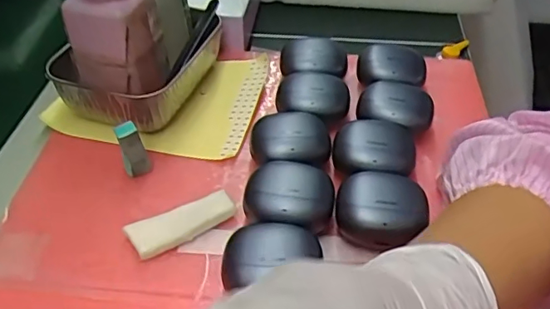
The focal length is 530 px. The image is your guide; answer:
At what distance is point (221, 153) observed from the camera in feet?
1.29

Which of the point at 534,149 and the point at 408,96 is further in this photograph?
the point at 408,96

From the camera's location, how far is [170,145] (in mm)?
396

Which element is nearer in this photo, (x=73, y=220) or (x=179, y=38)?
(x=73, y=220)

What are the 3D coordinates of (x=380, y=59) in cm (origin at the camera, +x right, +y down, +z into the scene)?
(8.8, -7.9, 43.8)

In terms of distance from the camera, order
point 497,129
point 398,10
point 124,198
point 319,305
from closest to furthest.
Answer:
point 319,305 < point 497,129 < point 124,198 < point 398,10

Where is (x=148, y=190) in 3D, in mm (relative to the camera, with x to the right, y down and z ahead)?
(-88, 25, 368)

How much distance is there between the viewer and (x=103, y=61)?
370mm

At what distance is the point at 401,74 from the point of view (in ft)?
1.41

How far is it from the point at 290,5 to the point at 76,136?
0.28 metres

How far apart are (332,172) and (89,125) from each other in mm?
192

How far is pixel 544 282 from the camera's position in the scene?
0.27 m

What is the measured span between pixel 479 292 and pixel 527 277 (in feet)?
0.23

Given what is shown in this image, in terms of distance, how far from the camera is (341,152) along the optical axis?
0.37m

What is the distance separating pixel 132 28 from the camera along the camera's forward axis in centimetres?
35.3

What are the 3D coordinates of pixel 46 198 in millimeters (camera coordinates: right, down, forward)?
(-158, 30, 365)

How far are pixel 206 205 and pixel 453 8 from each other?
36.8cm

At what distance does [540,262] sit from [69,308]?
0.26 m

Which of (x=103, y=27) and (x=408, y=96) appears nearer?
(x=103, y=27)

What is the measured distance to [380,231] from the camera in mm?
320

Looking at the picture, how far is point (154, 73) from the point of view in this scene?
0.39m

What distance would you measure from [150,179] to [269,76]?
14.5 centimetres

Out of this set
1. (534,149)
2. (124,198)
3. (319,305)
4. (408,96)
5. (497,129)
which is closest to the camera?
(319,305)
